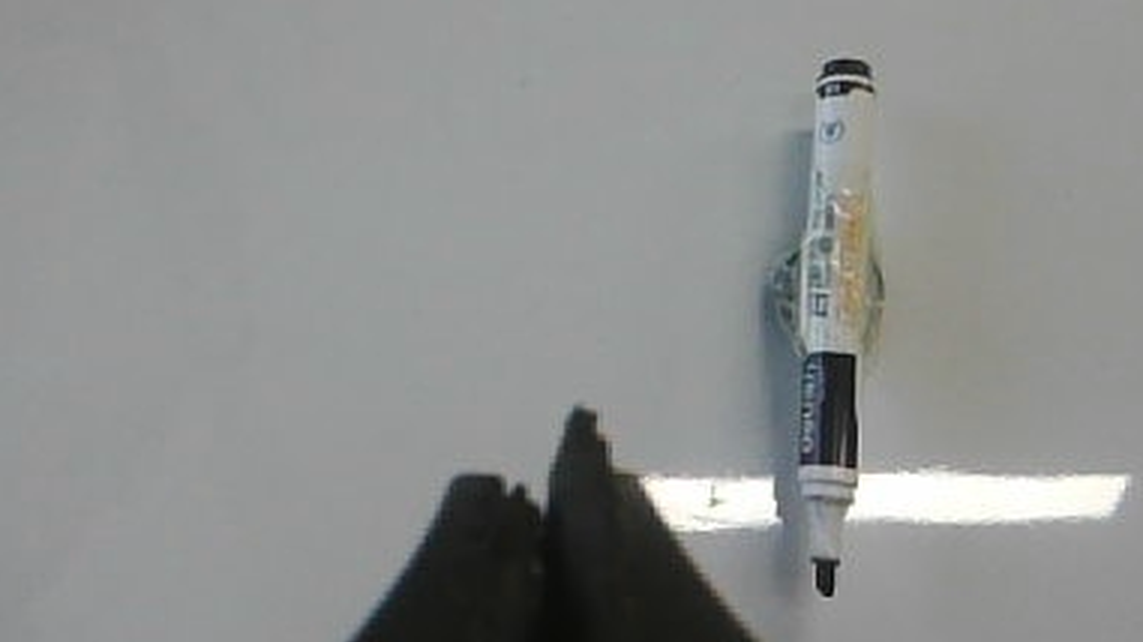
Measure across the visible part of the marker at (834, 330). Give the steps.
Real size ≈ 13.5 cm
Opposite edges: (816, 573), (855, 62)
Apparent size = sqrt((855 - 816)^2 + (573 - 62)^2) = 512 px
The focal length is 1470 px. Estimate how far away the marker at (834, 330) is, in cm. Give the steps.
Depth = focal length * real size / apparent size = 1470 * 13.5 / 512 = 38.8 cm
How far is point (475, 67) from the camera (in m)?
0.420
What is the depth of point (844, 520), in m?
0.361
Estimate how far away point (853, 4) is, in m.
0.425
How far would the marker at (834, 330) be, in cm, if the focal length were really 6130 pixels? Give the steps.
Depth = focal length * real size / apparent size = 6130 * 13.5 / 512 = 161.6 cm
